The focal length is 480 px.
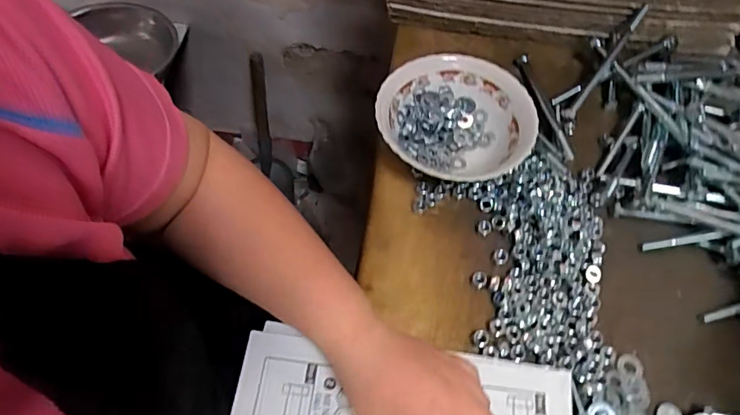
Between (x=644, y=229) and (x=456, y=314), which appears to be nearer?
(x=456, y=314)

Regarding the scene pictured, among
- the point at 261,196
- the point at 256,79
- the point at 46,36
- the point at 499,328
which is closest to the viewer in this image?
the point at 46,36

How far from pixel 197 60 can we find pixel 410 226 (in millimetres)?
789

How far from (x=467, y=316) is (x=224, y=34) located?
78.5 centimetres

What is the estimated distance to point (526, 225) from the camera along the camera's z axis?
1.417ft

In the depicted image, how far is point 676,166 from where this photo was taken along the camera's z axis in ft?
1.578

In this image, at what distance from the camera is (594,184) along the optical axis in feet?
1.539

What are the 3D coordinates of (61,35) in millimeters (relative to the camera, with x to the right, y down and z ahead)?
(-132, -74, 205)

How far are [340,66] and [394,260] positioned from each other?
642 mm

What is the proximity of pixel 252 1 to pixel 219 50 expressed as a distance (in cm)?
17.0

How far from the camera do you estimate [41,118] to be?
0.179 m

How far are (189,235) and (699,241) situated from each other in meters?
0.434

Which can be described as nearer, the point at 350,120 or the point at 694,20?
the point at 694,20

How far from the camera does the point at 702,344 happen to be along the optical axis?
39.6cm

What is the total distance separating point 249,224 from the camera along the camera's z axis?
33.6cm

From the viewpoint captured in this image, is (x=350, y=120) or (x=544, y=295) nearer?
(x=544, y=295)

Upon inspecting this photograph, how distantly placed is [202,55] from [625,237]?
894 mm

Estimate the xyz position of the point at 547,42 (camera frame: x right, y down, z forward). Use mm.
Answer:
(212, -198, 573)

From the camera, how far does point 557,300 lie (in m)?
0.401

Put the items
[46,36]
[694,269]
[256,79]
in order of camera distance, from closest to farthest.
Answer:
[46,36] < [694,269] < [256,79]

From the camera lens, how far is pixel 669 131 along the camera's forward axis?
0.486m

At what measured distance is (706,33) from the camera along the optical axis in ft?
1.786

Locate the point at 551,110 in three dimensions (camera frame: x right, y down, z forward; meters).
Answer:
(0.197, -0.105, 0.517)
